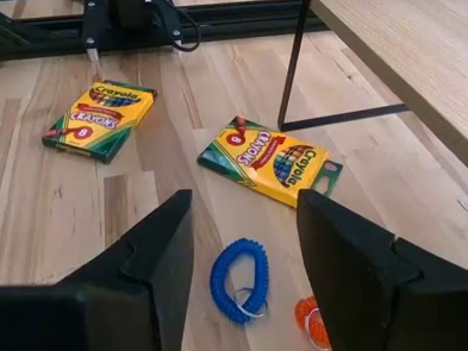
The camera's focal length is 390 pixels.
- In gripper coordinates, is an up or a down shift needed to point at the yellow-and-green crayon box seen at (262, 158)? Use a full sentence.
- In the gripper's frame, pointing straight at the yellow-and-green crayon box seen at (262, 158) requires the gripper to move down.
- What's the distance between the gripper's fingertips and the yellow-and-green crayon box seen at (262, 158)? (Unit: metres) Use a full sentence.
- Right now, the yellow-and-green crayon box seen at (262, 158) is 0.242 metres from the gripper tips.
